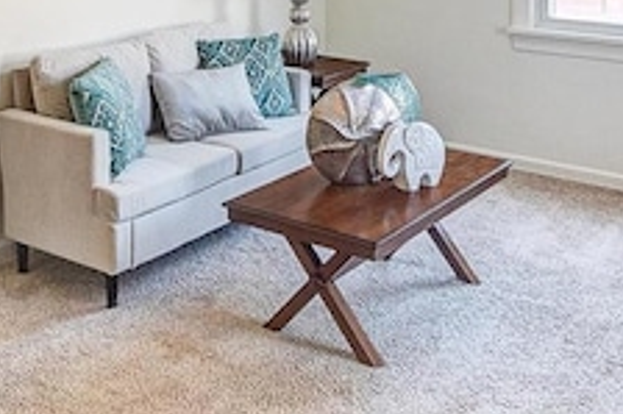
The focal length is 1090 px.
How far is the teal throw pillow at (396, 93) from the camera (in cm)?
510.5
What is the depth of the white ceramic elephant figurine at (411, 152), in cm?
381.4
